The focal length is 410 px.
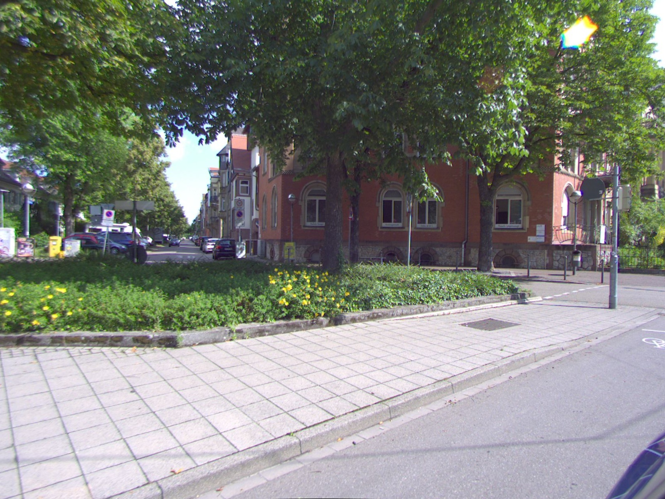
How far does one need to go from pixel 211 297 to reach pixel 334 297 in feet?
6.35

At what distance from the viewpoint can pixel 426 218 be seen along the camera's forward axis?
959 inches

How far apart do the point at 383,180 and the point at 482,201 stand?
4.93m

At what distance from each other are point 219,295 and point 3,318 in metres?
2.52

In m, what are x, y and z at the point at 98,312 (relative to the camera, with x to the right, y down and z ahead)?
(-2.90, 0.75, 5.09)

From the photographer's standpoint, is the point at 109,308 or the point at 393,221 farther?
the point at 393,221

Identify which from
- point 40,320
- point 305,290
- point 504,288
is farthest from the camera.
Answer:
point 504,288

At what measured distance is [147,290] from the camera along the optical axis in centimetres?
584

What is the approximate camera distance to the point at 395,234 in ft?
80.2

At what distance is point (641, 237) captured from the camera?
25009 mm

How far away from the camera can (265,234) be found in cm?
3060

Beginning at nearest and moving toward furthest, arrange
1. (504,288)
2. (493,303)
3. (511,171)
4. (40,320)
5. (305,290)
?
(40,320) → (305,290) → (493,303) → (504,288) → (511,171)

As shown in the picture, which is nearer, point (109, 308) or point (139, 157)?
point (109, 308)

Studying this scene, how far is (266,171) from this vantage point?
3021 cm

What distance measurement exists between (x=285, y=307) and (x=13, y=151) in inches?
1557

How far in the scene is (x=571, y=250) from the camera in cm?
2177

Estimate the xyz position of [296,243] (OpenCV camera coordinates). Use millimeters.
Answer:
(-2165, -348, 24525)

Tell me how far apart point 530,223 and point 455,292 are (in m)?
15.5

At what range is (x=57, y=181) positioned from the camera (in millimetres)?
38526

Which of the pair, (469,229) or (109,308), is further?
(469,229)

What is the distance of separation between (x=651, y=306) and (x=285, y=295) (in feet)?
32.6

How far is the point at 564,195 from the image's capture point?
899 inches

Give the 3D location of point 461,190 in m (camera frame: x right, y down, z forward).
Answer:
(7.38, -3.24, 23.68)
